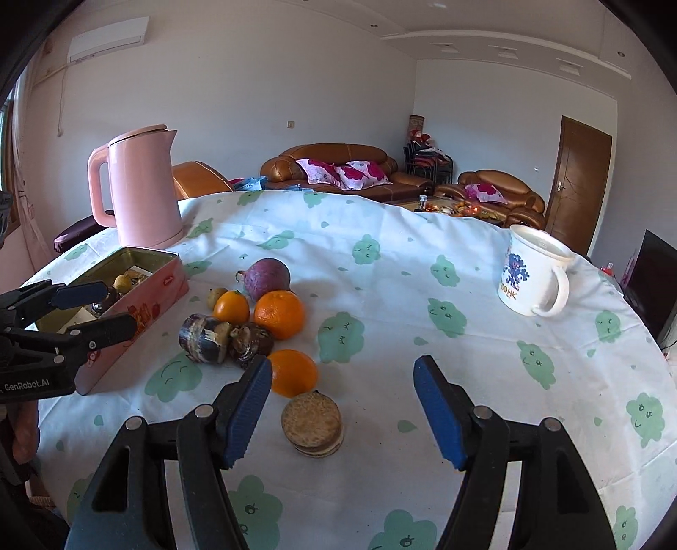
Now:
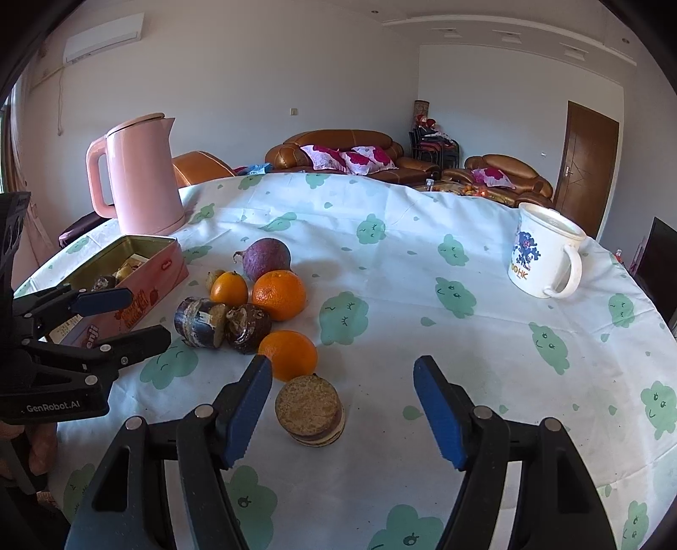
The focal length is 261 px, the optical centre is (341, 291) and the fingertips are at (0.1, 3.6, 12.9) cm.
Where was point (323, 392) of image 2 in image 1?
[325, 407]
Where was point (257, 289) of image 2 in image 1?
[259, 308]
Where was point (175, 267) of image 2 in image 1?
[177, 282]
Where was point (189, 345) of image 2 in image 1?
[193, 360]
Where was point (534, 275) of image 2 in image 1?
[522, 295]
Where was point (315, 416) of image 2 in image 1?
[319, 429]
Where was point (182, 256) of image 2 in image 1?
[184, 272]
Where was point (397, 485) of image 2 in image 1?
[393, 492]
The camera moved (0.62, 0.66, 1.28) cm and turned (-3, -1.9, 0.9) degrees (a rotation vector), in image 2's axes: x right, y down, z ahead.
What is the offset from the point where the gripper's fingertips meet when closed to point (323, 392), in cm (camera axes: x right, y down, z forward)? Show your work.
Same point in image 1: (325, 407)
Lens distortion: small
With the camera's turn undone = (325, 407) rotated by (3, 1.9, -0.9) degrees = (336, 391)
Disparity in x = 336 - 323 = 13 px
Pixels from centre = 336 - 341 = -5 px
Depth = (focal length * move right - pixels from centre * move ahead) / disparity = (261 * 0.62 - (-5) * 1.28) / 13 = (161.82 - (-6.4)) / 13 = 168.22 / 13 = 12.9 cm
Right of the camera ~ -1.0 cm
Down from the camera ~ 5.3 cm
From the fingertips = (right, down, depth) - fingertips = (-1.0, 5.3, 12.9) - (0.1, 3.6, 12.9) = (-1.1, 1.7, 0.0) cm
Is that point where the fingertips would close? maybe
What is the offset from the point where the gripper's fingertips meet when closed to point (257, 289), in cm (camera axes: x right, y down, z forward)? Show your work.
Same point in image 1: (259, 308)
Lens distortion: small
With the camera's turn undone = (259, 308) rotated by (3, 1.9, -0.9) degrees = (269, 295)
Disparity in x = 269 - 257 = 12 px
Pixels from centre = 269 - 341 = -72 px
Depth = (focal length * move right - pixels from centre * move ahead) / disparity = (261 * 0.62 - (-72) * 1.28) / 12 = (161.82 - (-92.16)) / 12 = 253.98 / 12 = 21.2 cm
Right of the camera ~ -7.2 cm
Down from the camera ~ -0.2 cm
From the fingertips = (right, down, depth) - fingertips = (-7.2, -0.2, 21.2) - (0.1, 3.6, 12.9) = (-7.3, -3.8, 8.3) cm
Is that point where the fingertips would close? no
